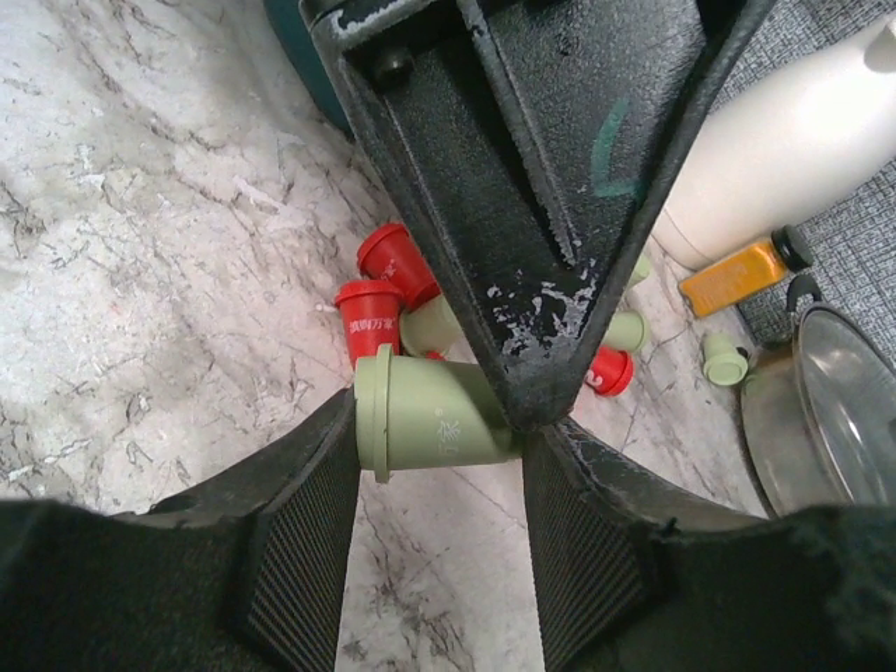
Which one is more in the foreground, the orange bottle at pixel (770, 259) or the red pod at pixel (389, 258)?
the red pod

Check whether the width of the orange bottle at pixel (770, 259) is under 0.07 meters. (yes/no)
yes

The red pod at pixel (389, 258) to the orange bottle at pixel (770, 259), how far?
0.362 meters

